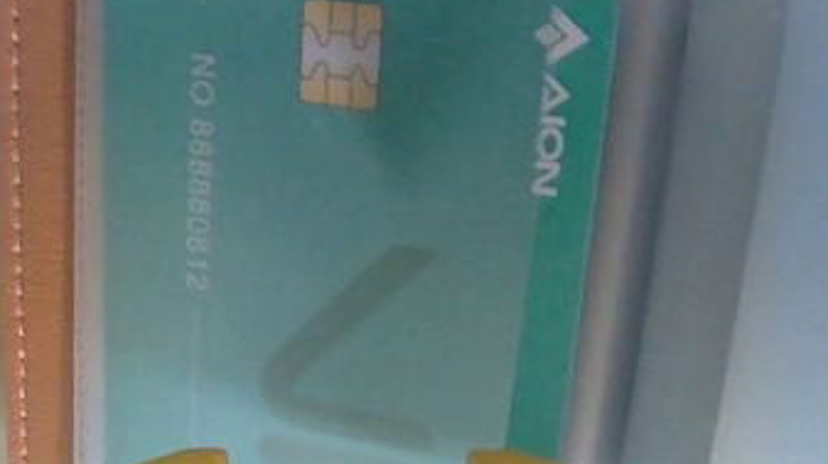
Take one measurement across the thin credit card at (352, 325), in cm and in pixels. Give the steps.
True size: about 5.5 cm
Edge pixels: (103, 303), (573, 345)
Size in the image = sqrt((573 - 103)^2 + (345 - 303)^2) = 472 px
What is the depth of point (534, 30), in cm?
9.4
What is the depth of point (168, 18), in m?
0.105
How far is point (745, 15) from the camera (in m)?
0.088
